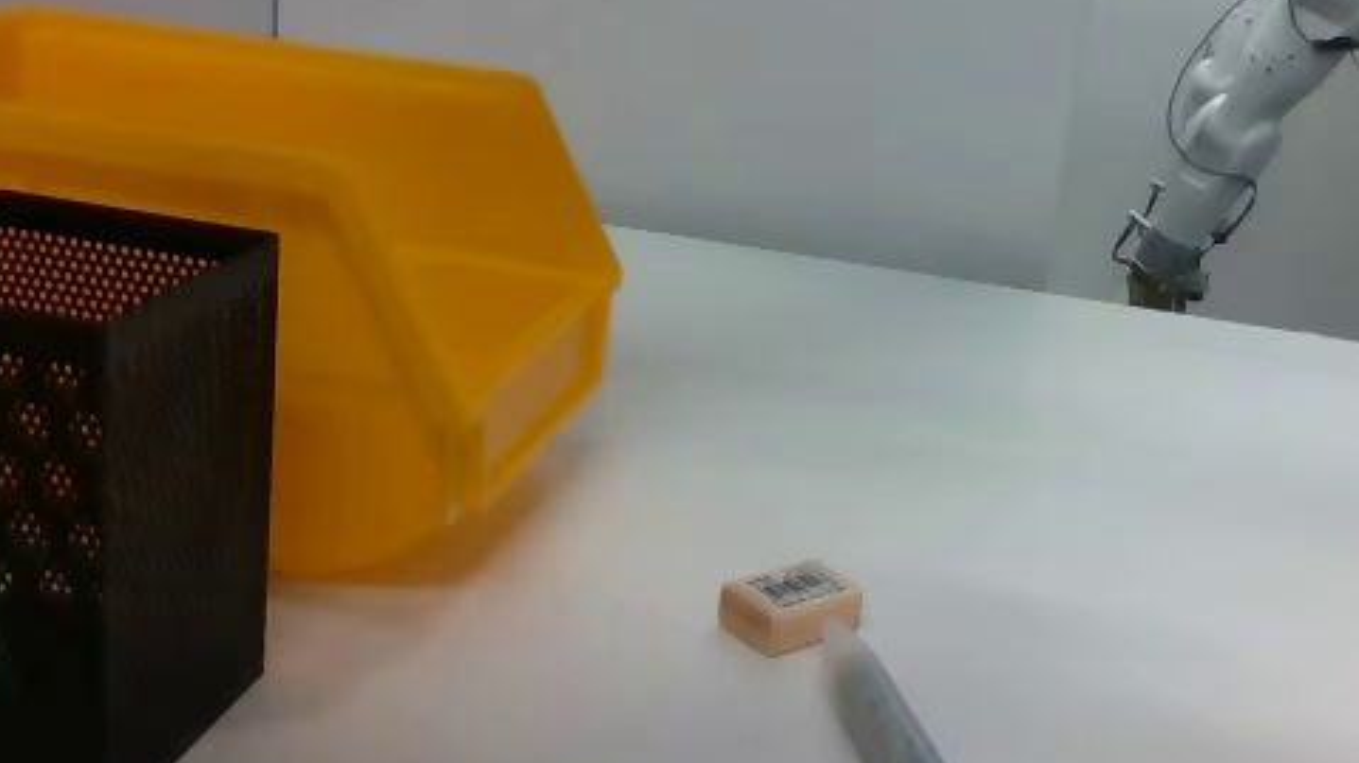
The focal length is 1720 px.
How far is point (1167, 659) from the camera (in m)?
0.47
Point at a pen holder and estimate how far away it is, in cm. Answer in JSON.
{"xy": [32, 421], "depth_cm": 33.1}
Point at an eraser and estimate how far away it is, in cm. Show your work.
Position in the image: (778, 611)
Edges: (724, 627), (861, 591)
Size in pixels = √((861 - 724)² + (627 - 591)²) = 142 px
Physical size ≈ 3.8 cm
Depth = focal length · physical size / size in pixels = 1720 · 3.8 / 142 = 46.0 cm
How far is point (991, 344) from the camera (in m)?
0.72
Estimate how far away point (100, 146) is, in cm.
43.3
